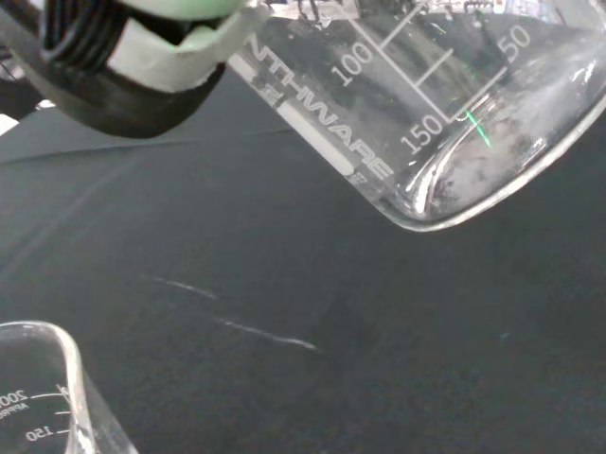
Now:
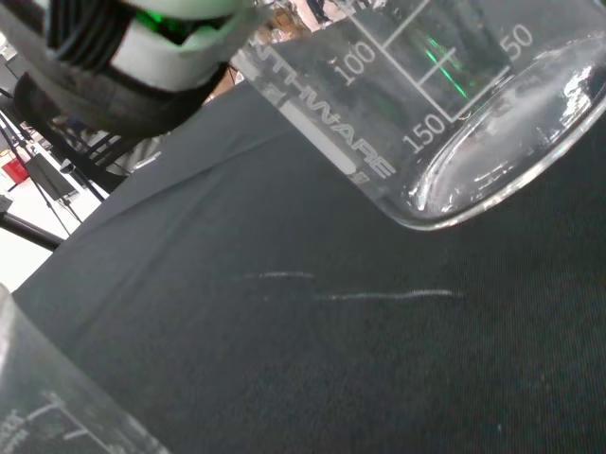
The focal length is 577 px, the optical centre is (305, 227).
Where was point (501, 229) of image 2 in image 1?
[358, 308]
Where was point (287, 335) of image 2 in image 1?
[185, 343]
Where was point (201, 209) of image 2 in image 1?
[116, 190]
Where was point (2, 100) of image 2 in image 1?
out of view
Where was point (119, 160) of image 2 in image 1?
[7, 64]
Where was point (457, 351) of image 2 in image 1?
[308, 393]
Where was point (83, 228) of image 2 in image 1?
out of view
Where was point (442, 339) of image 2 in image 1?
[300, 381]
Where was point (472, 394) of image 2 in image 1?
[311, 426]
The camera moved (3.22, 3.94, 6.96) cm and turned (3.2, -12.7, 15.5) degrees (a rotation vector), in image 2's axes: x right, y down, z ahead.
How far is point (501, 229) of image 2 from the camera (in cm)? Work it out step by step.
Same point in image 1: (358, 308)
Lens distortion: small
With the camera's turn undone = (358, 308) rotated by (-3.2, 12.7, -15.5) degrees = (517, 310)
Shift in y = 310 - 229 = 81 px
Pixels from centre = 310 - 227 = 83 px
Depth = (focal length * move down - pixels from centre * move ahead) / shift = (577 * 3.94 - 83 * 6.96) / 81 = (2273.38 - 577.68) / 81 = 1695.7 / 81 = 20.9 cm
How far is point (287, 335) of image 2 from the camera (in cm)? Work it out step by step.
Same point in image 1: (185, 343)
Lens distortion: small
With the camera's turn undone = (185, 343) rotated by (-3.2, 12.7, -15.5) degrees = (352, 385)
Shift in x = 352 - 287 = 65 px
Pixels from centre = 352 - 305 = 47 px
Depth = (focal length * move right - pixels from centre * move ahead) / shift = (577 * 3.22 - 47 * 6.96) / 65 = (1857.94 - 327.12) / 65 = 1530.82 / 65 = 23.6 cm
